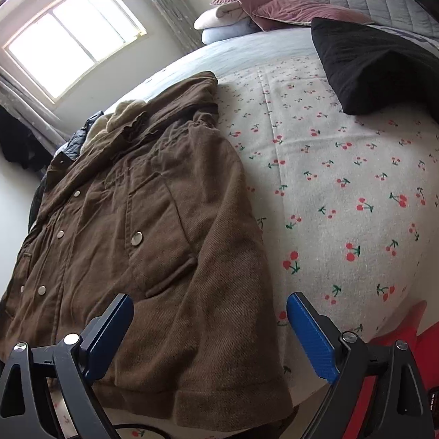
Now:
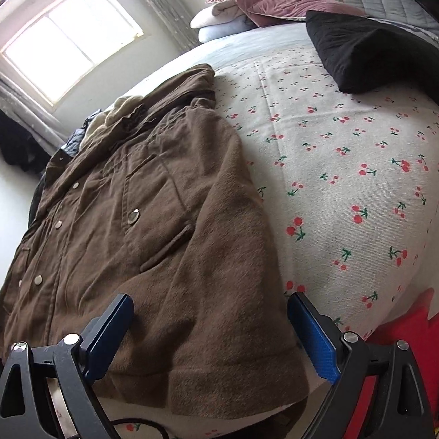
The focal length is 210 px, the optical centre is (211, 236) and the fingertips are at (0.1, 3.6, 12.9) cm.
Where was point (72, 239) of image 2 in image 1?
[75, 251]
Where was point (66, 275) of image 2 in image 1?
[71, 289]
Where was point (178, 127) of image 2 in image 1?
[180, 145]
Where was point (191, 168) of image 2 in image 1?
[193, 193]
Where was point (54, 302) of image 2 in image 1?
[58, 313]
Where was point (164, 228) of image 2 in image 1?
[168, 259]
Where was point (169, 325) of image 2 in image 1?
[175, 353]
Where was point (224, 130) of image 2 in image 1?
[227, 155]
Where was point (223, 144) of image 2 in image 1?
[226, 170]
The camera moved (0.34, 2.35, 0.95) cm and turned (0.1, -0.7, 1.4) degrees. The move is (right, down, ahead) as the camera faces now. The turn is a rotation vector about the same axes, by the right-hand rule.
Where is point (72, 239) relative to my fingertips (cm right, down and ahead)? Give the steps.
Match in image 1: (75, 251)
Lens distortion: too large to triangulate
Estimated depth ≈ 24.3 cm
Right of the camera ≈ -19.0 cm
Down from the camera ≈ 0.3 cm
Offset = (right, down, depth) − fingertips = (-19.0, 0.3, 24.3) − (0.1, 3.6, 12.9) = (-19.1, -3.3, 11.4) cm
Between the fingers? no
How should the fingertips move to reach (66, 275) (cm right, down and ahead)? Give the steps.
Match in image 1: (71, 289)
Lens distortion: too large to triangulate
Estimated depth ≈ 20.0 cm
Right of the camera ≈ -16.9 cm
Down from the camera ≈ 4.5 cm
Offset = (right, down, depth) − fingertips = (-16.9, 4.5, 20.0) − (0.1, 3.6, 12.9) = (-17.0, 0.9, 7.1) cm
Between the fingers? no
